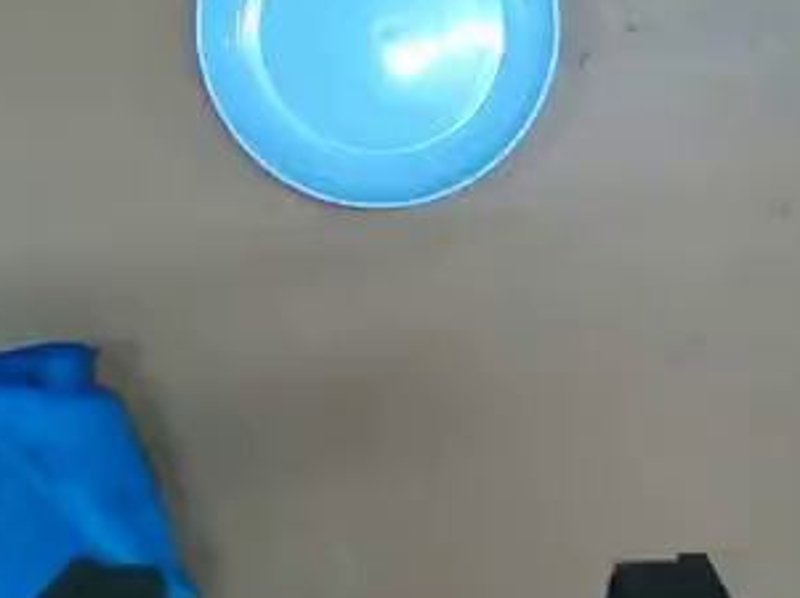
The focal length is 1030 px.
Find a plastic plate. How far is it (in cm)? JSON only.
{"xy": [378, 22], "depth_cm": 57.7}
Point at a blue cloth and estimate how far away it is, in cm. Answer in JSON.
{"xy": [35, 482], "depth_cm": 57.8}
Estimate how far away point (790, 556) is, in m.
0.624
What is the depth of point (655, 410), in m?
0.612
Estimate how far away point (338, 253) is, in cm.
59.9
